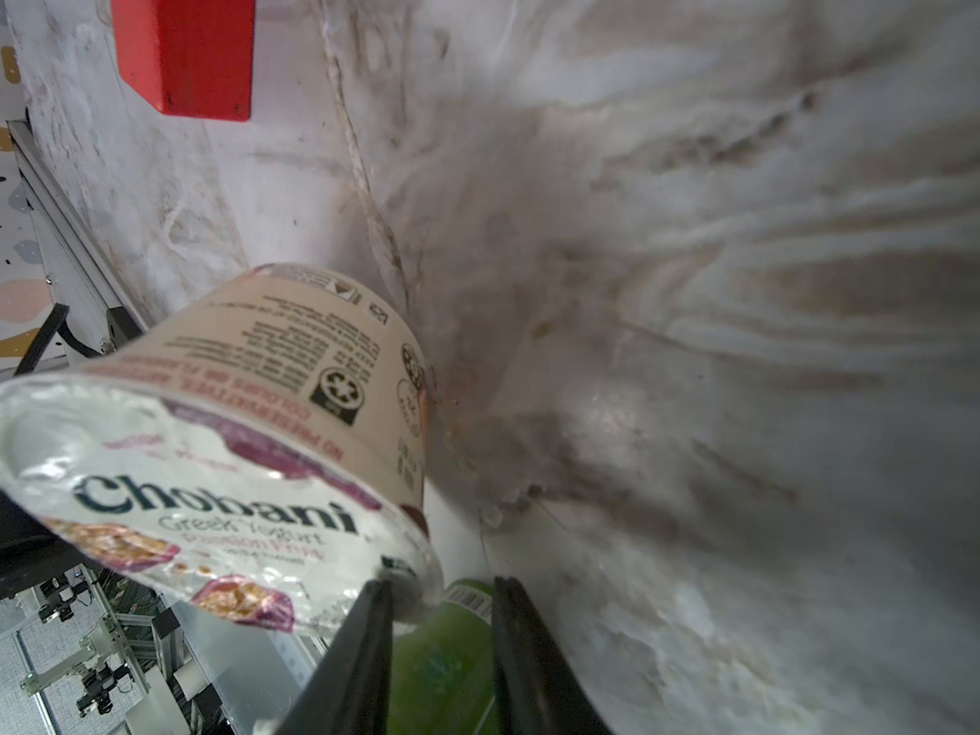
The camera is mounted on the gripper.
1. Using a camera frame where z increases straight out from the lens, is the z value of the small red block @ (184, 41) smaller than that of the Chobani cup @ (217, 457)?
no
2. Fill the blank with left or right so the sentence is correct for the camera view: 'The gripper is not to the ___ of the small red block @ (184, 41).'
left
